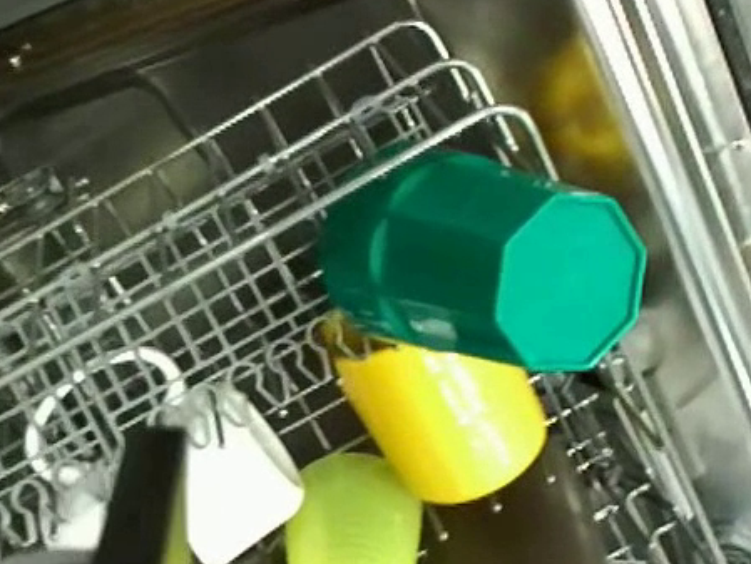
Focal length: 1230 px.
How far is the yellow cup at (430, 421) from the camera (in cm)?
62.4
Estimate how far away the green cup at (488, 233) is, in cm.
45.3
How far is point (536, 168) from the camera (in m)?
0.523
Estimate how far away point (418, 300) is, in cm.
47.0
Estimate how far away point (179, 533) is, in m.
0.137
